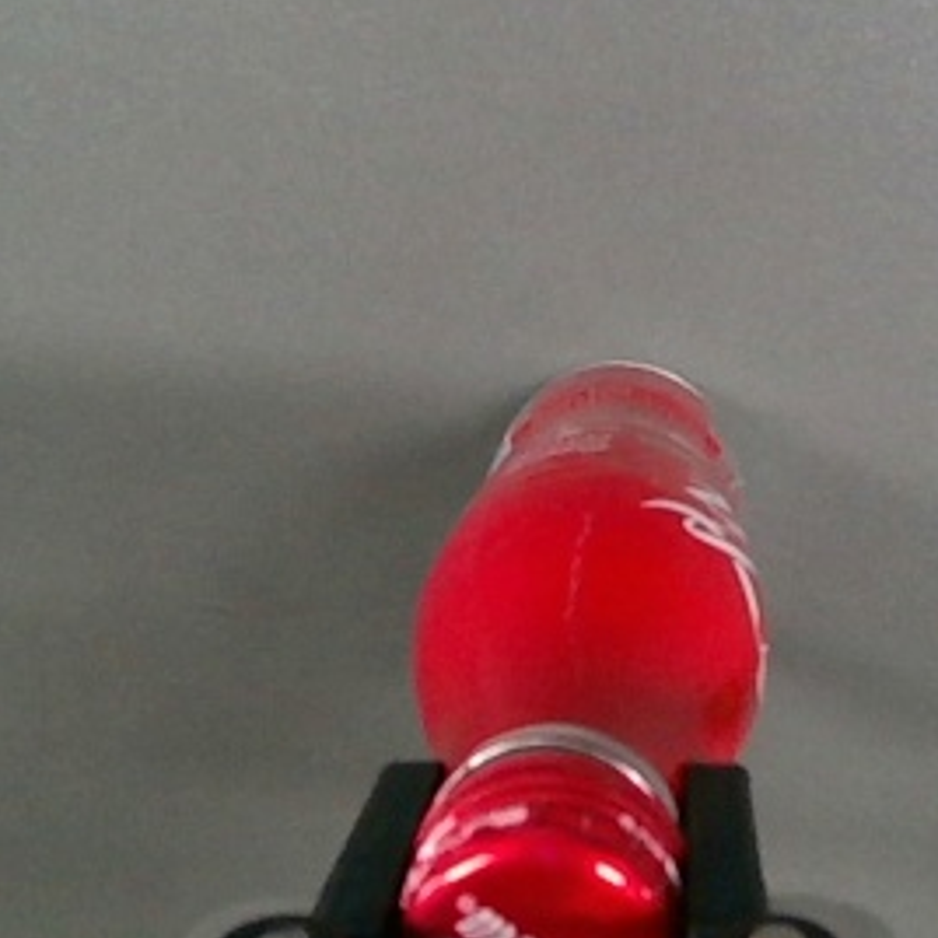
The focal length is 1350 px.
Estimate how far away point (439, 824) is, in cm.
12.6
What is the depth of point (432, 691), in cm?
17.0
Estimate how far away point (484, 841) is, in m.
0.118
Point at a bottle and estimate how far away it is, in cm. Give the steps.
Location: (593, 642)
Edges: (422, 719), (747, 733)
Size in pixels = √((747 - 422)² + (733 - 719)²) = 325 px
Physical size ≈ 4.1 cm
Distance from the camera = focal length · physical size / size in pixels = 1350 · 4.1 / 325 = 17.0 cm
